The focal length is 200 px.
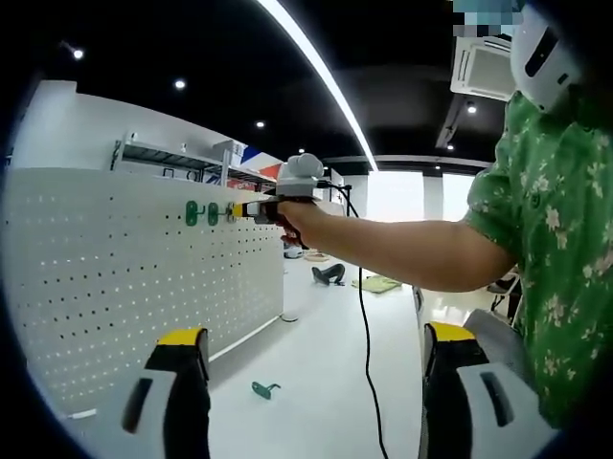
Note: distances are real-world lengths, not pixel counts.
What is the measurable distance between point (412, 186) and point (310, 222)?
5.897 meters

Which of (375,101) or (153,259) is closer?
(153,259)

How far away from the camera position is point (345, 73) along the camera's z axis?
79.82 inches

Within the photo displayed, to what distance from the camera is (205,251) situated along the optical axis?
0.344 metres

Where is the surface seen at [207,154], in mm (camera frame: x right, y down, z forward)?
(-1738, -1315, 2808)

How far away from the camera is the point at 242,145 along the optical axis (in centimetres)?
289.3

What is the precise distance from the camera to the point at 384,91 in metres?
2.324

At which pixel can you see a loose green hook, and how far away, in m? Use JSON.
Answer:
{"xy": [262, 389], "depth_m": 0.263}

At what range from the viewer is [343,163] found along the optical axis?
5.847 meters

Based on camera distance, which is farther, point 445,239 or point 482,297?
point 482,297

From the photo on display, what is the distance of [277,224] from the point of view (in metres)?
0.357

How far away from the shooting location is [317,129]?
3.827 metres

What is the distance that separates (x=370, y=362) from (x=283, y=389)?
20.0 cm

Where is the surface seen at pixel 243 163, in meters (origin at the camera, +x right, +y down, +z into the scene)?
(-1.376, -1.416, 3.666)

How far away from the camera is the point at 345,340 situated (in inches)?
18.60

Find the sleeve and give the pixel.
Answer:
[493, 203]

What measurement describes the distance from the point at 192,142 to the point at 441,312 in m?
4.447

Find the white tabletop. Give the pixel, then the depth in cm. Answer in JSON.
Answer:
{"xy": [316, 382], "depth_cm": 31.3}

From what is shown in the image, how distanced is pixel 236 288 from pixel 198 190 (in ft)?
0.759

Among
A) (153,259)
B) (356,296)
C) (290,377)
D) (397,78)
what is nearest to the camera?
(153,259)
